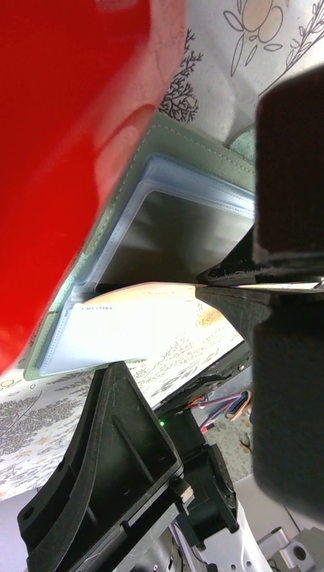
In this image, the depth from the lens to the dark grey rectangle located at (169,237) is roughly 5.6 inches.
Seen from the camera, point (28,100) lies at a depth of 2.8 inches.
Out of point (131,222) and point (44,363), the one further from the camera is point (44,363).
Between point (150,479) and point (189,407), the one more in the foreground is point (150,479).
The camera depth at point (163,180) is 4.5 inches.
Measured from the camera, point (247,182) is 5.4 inches away.
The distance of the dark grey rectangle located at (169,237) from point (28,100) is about 3.2 inches.
